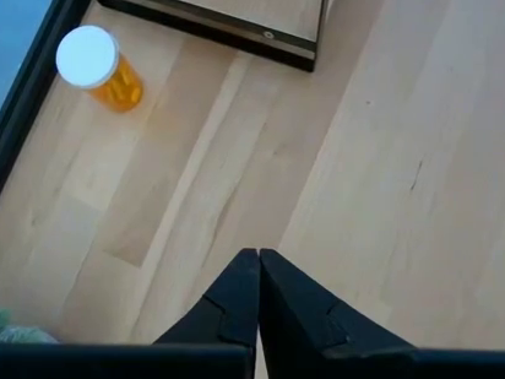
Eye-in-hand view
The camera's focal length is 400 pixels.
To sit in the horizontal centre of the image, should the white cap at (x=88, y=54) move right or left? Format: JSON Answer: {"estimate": "right"}
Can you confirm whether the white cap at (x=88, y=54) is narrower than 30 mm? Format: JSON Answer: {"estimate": false}
